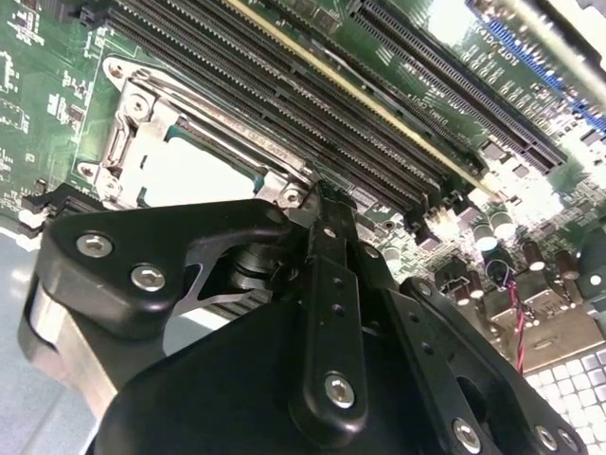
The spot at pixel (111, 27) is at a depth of 0.13m.
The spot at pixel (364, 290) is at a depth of 0.11m.
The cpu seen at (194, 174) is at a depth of 0.15m.
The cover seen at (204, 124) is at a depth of 0.14m.
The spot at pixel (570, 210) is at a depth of 0.15m.
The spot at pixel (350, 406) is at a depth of 0.06m.
